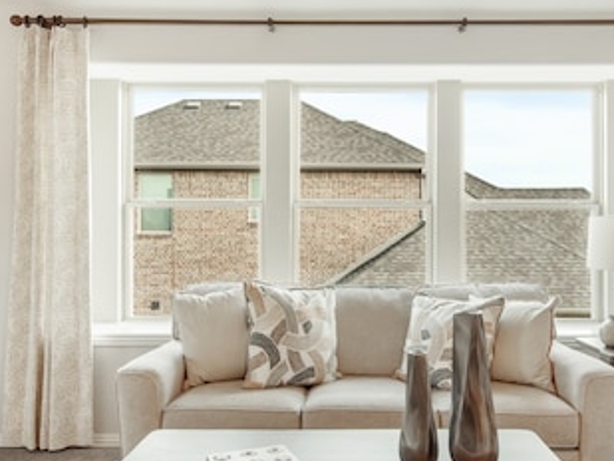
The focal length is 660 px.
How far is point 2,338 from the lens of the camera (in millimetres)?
3597

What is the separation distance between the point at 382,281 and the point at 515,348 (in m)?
1.22

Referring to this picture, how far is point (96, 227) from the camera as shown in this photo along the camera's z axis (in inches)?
157

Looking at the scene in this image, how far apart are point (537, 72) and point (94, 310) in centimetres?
289

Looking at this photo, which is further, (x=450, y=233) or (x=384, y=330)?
(x=450, y=233)

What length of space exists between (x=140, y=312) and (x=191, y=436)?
2.12 metres

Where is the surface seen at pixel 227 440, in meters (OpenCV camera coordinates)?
(-0.24, 0.64, 1.96)

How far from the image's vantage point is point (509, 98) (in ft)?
12.9

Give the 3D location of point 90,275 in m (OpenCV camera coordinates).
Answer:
(-1.15, 0.25, 3.58)

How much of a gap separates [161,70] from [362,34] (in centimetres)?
113

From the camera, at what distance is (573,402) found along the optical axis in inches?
98.5

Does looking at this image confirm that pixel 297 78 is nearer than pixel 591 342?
No

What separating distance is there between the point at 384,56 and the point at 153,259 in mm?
1781

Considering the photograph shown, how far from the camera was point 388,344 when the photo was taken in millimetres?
3065

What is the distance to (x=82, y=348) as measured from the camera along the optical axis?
3.48m

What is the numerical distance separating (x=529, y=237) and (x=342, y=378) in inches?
61.2

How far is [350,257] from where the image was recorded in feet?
12.8

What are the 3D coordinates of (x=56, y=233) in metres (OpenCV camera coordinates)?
(-1.29, 0.03, 3.50)

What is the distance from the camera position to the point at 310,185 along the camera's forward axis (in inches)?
155

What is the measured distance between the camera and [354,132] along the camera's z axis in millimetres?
3960
